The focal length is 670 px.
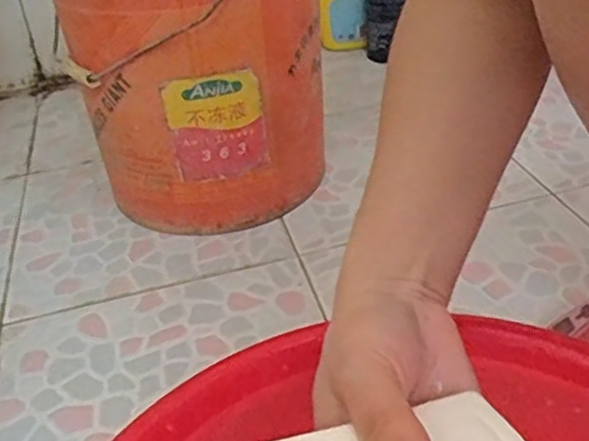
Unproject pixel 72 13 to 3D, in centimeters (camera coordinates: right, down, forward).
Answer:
(-21.2, -19.8, 63.0)

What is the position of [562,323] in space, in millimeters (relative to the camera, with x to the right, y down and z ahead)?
(207, 78, 529)

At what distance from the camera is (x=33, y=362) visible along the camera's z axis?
2.007 feet

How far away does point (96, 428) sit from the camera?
0.55 m

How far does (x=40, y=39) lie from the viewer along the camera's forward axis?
107.7cm

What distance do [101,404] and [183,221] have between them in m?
0.23

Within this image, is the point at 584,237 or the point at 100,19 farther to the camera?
the point at 584,237

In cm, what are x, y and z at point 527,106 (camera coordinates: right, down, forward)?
(12.6, -6.2, 35.9)

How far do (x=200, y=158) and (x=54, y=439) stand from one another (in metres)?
0.29

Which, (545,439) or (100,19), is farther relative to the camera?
(100,19)

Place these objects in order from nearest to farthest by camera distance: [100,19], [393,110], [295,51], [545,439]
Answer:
[393,110] < [545,439] < [100,19] < [295,51]

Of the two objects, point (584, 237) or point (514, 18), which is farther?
point (584, 237)

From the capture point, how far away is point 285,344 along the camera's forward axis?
41.7 centimetres

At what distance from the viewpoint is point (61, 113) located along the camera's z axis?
41.16 inches

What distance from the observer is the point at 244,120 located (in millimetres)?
677

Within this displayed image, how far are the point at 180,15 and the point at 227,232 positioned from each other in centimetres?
25.5

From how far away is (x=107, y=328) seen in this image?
641 millimetres

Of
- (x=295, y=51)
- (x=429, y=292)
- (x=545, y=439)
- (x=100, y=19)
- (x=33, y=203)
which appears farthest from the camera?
(x=33, y=203)

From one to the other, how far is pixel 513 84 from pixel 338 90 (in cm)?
70.4

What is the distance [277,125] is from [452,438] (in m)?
0.49

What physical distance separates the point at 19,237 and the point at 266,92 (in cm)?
33.5

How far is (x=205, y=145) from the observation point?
68.1 cm

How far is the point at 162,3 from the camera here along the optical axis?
579 mm
